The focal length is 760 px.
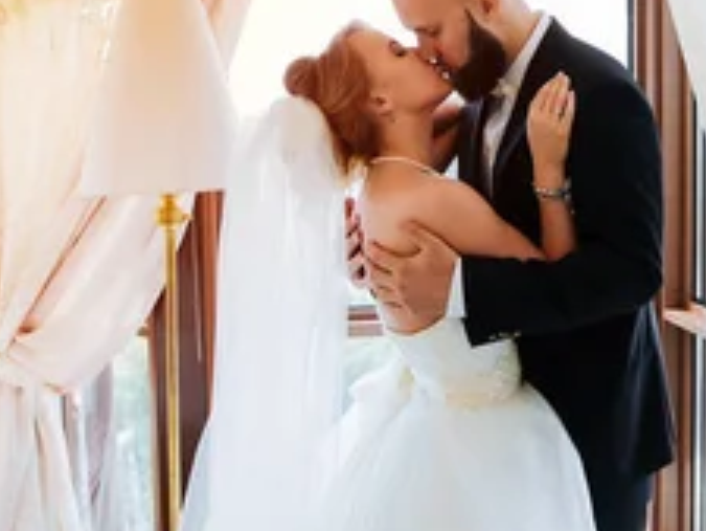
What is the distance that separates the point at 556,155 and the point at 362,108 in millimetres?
373

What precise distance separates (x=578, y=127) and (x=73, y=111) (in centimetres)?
151

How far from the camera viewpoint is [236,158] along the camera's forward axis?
4.82ft

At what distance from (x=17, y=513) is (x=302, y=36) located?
150 cm

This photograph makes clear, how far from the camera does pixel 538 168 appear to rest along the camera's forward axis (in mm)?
1220

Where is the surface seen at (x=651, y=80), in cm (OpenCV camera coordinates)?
(86, -53, 203)

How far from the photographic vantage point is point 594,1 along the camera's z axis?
2.11 metres

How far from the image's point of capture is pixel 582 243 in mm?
1200

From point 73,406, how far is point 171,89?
1426mm

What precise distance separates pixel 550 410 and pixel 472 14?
2.35 ft

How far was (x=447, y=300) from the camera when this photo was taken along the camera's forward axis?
1.25 m

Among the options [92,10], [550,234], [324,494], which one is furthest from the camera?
[92,10]

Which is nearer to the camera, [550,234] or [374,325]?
[550,234]

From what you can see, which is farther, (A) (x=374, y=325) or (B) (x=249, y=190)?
(A) (x=374, y=325)

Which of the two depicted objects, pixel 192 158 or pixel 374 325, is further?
pixel 374 325

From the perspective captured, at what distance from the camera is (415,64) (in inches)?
53.1

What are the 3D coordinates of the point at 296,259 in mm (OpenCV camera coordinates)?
(-87, -19, 1433)

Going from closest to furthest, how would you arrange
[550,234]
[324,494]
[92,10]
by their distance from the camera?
[550,234], [324,494], [92,10]

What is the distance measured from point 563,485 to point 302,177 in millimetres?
692

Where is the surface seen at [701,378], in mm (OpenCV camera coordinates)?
(983, 319, 2053)

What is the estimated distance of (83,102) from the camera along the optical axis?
2.19 metres

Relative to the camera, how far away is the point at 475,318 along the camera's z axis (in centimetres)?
120

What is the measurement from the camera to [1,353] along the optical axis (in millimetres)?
2394
